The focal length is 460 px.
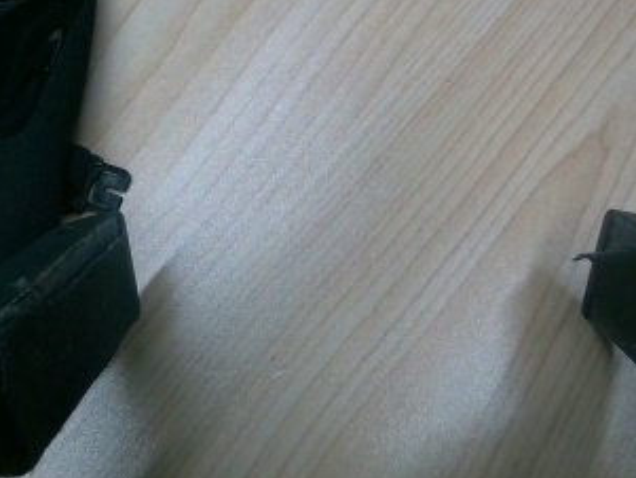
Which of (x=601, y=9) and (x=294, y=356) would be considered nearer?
(x=294, y=356)

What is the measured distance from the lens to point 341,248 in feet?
0.33

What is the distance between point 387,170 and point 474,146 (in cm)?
2.2

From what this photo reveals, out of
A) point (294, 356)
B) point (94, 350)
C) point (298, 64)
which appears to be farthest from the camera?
point (298, 64)

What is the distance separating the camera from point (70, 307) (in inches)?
2.60

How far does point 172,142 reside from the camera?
112 millimetres

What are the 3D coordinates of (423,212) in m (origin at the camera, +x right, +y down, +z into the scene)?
(0.024, -0.006, 0.104)

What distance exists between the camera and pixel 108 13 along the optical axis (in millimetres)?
129

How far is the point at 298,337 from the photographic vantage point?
0.09m

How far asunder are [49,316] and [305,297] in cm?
4.9

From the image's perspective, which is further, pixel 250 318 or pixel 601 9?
pixel 601 9

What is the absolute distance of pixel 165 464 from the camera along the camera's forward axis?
0.279 feet

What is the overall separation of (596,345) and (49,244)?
0.10 metres

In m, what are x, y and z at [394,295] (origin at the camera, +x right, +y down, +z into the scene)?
(0.016, 0.012, 0.097)

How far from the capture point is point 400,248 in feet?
0.33

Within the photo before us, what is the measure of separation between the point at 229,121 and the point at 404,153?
44 mm

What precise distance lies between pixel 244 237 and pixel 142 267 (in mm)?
23

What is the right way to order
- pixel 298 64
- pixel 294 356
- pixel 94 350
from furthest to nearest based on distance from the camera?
pixel 298 64
pixel 294 356
pixel 94 350

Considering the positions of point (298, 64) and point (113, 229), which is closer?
point (113, 229)

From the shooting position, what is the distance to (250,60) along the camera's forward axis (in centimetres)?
12.1

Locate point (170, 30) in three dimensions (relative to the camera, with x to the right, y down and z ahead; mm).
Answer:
(-41, -57, 126)

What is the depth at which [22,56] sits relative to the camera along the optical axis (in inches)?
4.42
